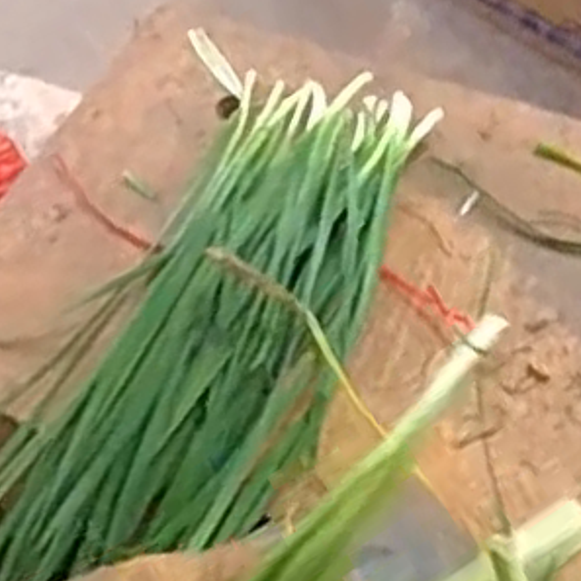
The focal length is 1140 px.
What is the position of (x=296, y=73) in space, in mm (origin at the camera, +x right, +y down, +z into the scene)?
(5, -169, 881)

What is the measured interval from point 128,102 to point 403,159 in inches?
8.49

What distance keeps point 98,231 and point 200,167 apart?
84 mm

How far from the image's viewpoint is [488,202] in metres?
0.785

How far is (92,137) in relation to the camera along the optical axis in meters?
0.849

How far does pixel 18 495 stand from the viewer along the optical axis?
0.681 metres

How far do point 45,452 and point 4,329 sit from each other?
11.0 cm

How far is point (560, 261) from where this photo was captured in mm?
754

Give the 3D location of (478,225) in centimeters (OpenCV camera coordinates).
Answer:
(12.9, -4.4, 77.5)

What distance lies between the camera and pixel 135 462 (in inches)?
26.35

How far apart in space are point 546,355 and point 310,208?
6.96 inches

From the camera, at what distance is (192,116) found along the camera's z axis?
2.776 ft

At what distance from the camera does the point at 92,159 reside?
33.17 inches

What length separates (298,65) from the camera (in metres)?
0.882

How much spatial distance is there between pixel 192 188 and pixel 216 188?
0.081 ft

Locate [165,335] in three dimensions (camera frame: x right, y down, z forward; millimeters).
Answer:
(-75, 26, 699)

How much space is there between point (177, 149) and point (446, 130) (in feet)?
0.644

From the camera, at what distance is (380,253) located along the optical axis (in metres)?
0.745
